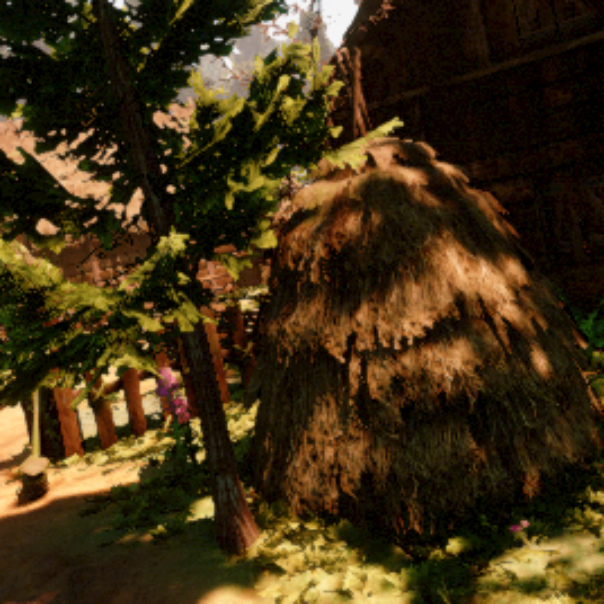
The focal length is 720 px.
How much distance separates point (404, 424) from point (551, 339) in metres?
1.57

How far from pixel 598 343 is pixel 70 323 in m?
6.32

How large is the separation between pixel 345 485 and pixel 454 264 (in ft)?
6.38

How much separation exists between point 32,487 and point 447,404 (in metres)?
4.47

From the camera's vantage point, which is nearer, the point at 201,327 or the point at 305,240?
the point at 201,327

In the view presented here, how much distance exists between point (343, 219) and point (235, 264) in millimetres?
1008

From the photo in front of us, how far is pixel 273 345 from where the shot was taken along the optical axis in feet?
21.2

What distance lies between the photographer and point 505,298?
5953 mm

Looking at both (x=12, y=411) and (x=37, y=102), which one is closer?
(x=37, y=102)

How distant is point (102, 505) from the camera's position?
22.9 feet

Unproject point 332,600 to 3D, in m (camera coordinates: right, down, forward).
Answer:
(0.21, 1.96, 5.12)

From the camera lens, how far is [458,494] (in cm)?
553

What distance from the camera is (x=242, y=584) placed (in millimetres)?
5376

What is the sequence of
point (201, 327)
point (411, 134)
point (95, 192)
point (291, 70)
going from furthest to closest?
point (95, 192), point (411, 134), point (201, 327), point (291, 70)

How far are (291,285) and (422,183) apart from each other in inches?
57.7

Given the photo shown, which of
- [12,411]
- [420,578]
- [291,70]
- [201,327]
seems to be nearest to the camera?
[291,70]

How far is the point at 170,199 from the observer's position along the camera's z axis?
5.24 metres

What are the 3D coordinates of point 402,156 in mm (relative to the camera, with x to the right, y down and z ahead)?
(914, -1340, 6385)

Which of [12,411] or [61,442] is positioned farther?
[12,411]

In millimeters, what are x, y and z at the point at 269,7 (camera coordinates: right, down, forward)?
(-216, -1987, 4641)

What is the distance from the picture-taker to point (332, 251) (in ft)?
19.9

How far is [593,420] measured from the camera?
643cm

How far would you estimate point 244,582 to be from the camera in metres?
5.40
